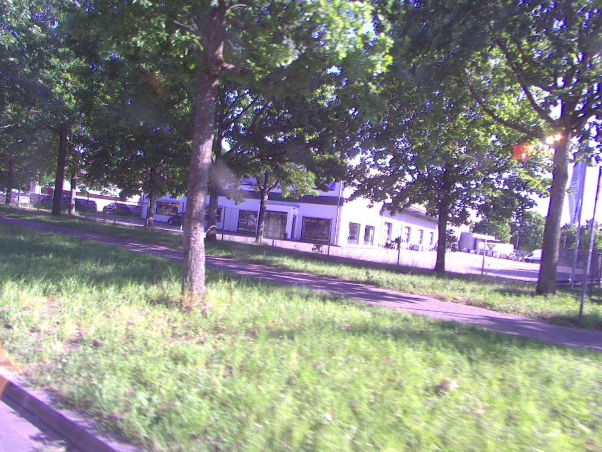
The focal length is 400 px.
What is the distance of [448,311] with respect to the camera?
7672 millimetres

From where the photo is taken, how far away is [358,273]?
1137 cm

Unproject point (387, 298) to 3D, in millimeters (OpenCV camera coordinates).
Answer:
(1893, 1507, 8538)

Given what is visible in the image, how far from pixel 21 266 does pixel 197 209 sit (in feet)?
14.4

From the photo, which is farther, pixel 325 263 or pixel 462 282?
pixel 325 263

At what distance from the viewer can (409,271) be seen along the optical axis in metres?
14.9

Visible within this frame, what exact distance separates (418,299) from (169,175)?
19.2 metres

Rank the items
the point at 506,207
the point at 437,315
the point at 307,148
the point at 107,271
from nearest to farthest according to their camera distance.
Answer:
the point at 437,315 < the point at 107,271 < the point at 506,207 < the point at 307,148

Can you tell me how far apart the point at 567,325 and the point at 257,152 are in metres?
13.3

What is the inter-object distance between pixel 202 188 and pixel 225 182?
49.1 feet

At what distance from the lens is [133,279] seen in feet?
26.1

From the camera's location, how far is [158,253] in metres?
12.3

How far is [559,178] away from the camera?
9850 mm

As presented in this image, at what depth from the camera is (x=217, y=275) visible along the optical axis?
887 cm

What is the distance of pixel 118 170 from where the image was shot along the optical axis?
22432 millimetres

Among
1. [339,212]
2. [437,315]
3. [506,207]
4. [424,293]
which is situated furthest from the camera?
[339,212]

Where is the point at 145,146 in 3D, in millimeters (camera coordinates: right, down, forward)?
(-7062, -3476, 18600)

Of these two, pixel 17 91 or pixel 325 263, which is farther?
pixel 325 263

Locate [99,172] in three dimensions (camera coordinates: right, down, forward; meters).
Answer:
(-11.43, -2.90, 23.26)

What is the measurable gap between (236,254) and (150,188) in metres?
12.8

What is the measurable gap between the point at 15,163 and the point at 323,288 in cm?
3438

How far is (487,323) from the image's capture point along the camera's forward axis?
23.0 ft

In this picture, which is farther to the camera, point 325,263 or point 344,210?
point 344,210
